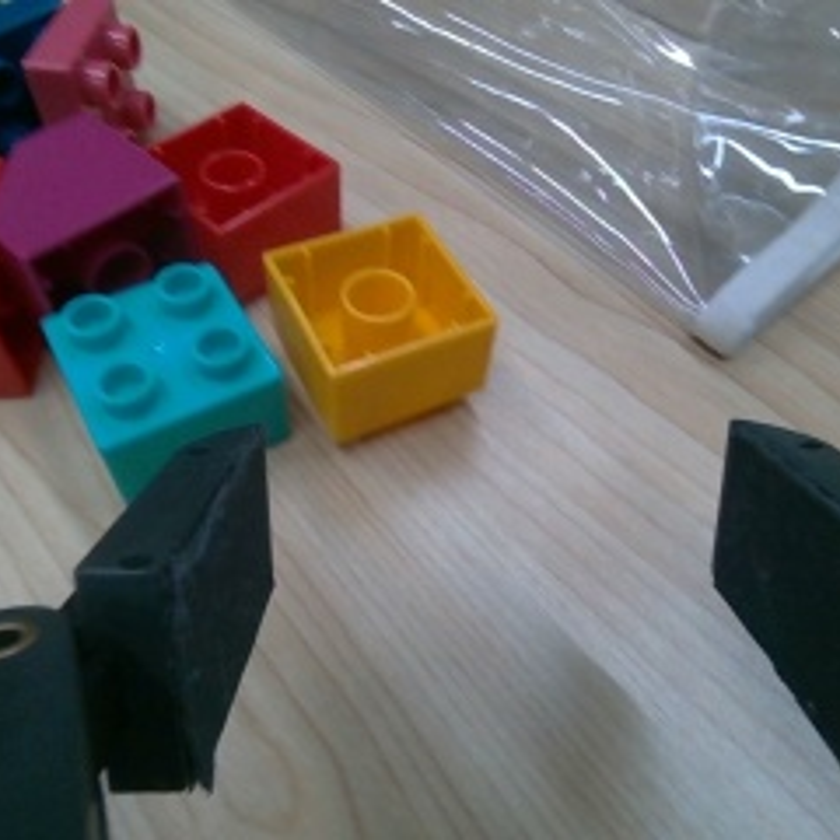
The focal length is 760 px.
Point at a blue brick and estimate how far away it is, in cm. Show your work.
Position in the image: (169, 369)
Edge pixels: (78, 407), (258, 338)
Size in the image = √((258 − 78)² + (407 − 338)²) = 193 px
True size ≈ 3.0 cm
Depth = focal length × true size ÷ size in the image = 760 × 3.0 ÷ 193 = 11.8 cm
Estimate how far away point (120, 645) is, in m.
0.06
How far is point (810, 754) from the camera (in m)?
0.12
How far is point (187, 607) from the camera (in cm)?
6.5
